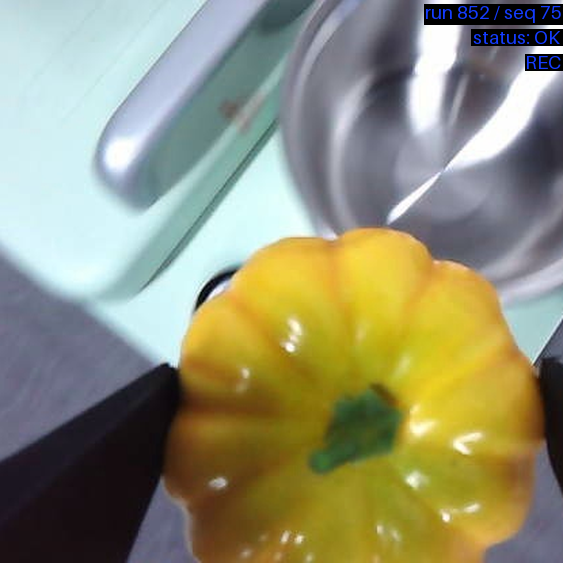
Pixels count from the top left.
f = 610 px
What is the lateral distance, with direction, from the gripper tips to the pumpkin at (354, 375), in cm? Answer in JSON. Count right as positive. {"right_cm": -0.1}
